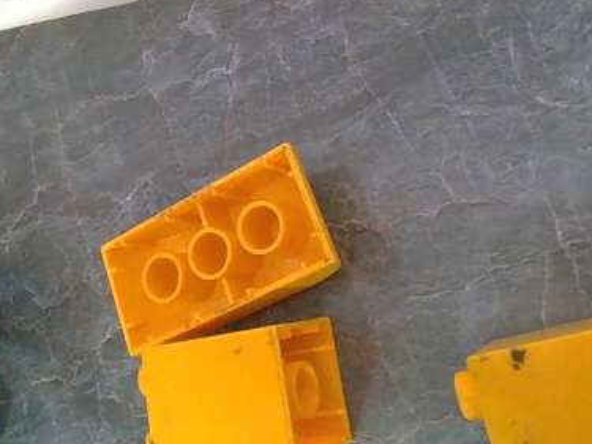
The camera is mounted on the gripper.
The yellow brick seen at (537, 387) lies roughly 2 inches from the fingertips.
